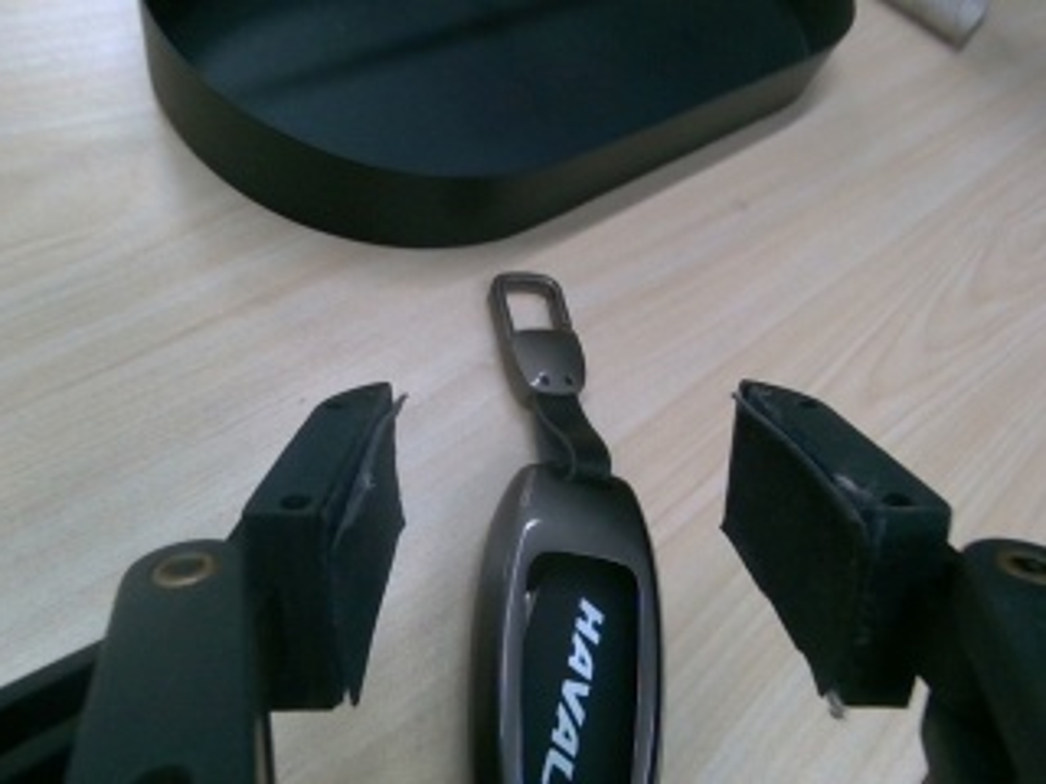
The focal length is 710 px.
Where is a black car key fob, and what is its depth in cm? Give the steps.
Pixel: (567, 635)
Edges: (492, 528), (645, 534)
Span in pixels = sqrt((645 - 492)^2 + (534 - 528)^2) = 153 px
True span: about 3.4 cm
Depth = focal length * true span / span in pixels = 710 * 3.4 / 153 = 15.8 cm
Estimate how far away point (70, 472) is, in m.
0.152
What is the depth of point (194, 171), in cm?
19.8
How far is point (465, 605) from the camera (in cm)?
16.1
